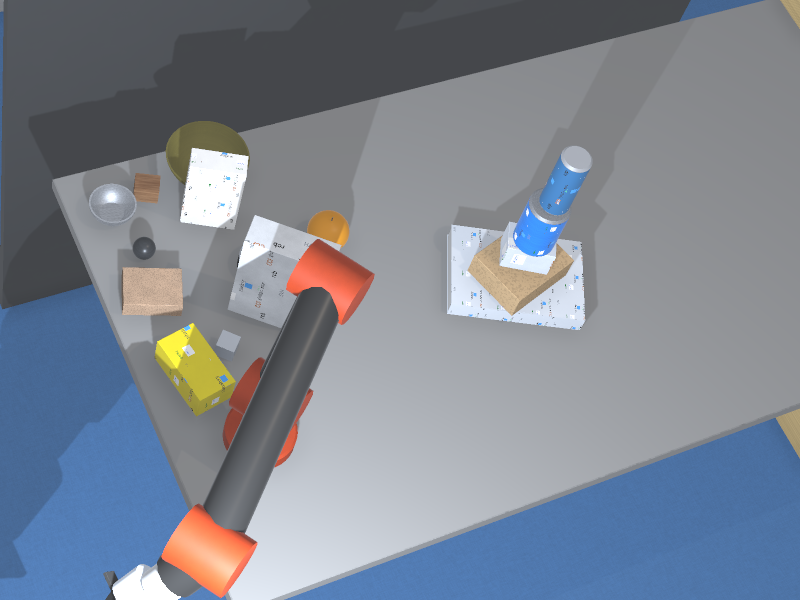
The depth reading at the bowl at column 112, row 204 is 9.6 feet.
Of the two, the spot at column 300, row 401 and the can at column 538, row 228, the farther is the can at column 538, row 228.
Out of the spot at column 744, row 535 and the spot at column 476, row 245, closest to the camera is the spot at column 476, row 245.
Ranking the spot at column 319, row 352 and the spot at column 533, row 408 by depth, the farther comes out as the spot at column 533, row 408.
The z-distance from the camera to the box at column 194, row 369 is 9.0 feet.
